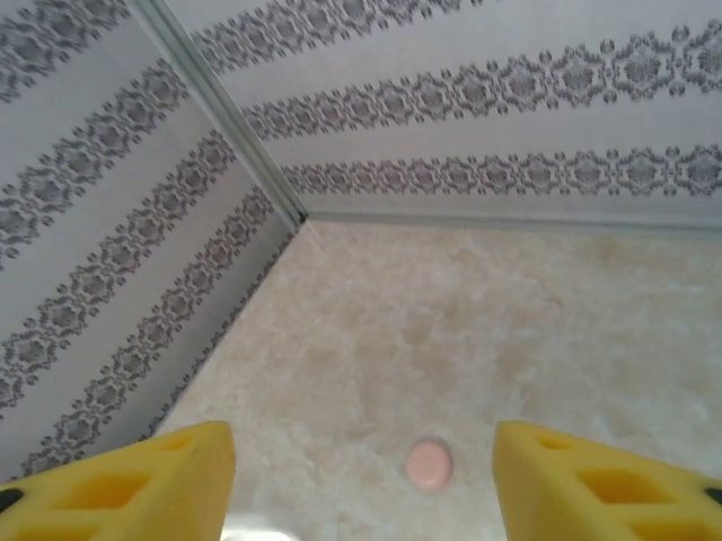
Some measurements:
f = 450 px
From where the picture was taken, the spot at pixel (x=379, y=486) is about 49.1cm away.
Straight-line distance, the spot at pixel (x=297, y=441) to the spot at pixel (x=327, y=506): 9.9cm.
The photo places the spot at pixel (x=596, y=29) at a depth of 43.5cm.
The range offset of the spot at pixel (x=246, y=52) beyond the spot at pixel (x=543, y=148) is 11.2cm.
The spot at pixel (x=297, y=441) has a depth from the camera of 57.6cm.
Of the spot at pixel (x=327, y=506) and the spot at pixel (x=165, y=221), the one with the larger depth is the spot at pixel (x=165, y=221).
The Euclidean distance from the spot at pixel (x=543, y=148) to the spot at pixel (x=379, y=486) measures 45.7cm.
